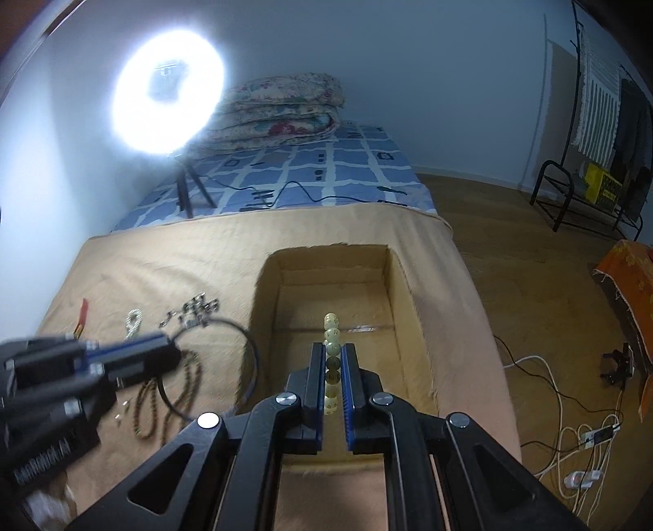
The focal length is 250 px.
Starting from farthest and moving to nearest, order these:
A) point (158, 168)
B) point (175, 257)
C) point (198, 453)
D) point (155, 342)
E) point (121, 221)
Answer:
point (158, 168) → point (121, 221) → point (175, 257) → point (155, 342) → point (198, 453)

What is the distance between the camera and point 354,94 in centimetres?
113.6

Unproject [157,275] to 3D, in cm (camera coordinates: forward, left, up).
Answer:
(40.3, 33.0, 1.7)

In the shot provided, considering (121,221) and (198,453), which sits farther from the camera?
(121,221)

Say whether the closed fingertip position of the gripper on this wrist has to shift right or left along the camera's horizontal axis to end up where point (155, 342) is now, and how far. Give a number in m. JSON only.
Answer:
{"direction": "left", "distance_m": 0.091}

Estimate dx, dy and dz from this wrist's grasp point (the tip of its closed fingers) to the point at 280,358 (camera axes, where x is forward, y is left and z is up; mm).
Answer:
(155, 58, -51)

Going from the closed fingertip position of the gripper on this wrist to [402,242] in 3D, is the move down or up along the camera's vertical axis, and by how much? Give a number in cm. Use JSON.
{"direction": "up", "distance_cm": 11.1}

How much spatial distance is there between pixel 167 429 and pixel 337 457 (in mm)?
202

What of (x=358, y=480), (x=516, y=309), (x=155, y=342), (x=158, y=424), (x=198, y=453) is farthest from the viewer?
(x=516, y=309)

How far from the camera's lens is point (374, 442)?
0.216ft

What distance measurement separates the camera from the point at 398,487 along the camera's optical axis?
0.044 metres

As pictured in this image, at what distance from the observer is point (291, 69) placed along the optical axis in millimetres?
1014

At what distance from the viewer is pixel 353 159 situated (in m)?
0.794

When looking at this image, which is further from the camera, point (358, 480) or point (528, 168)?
point (528, 168)

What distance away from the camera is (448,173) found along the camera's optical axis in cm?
146.1

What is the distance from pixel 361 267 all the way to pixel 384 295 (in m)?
0.051

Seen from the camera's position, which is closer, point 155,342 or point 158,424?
point 155,342

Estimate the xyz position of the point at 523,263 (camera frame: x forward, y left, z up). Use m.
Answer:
(0.874, -0.872, 0.091)

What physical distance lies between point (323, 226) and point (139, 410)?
17.31 inches

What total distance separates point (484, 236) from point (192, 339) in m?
1.196

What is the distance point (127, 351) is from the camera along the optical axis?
9.0 centimetres

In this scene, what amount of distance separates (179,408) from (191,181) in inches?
31.72

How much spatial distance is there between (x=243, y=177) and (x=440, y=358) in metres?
0.750

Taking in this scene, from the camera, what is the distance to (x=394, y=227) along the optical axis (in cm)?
46.4

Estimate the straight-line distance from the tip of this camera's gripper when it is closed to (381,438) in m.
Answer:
0.066

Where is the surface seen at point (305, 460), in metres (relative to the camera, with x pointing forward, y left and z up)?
(0.202, 0.023, -0.173)

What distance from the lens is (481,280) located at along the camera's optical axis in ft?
2.656
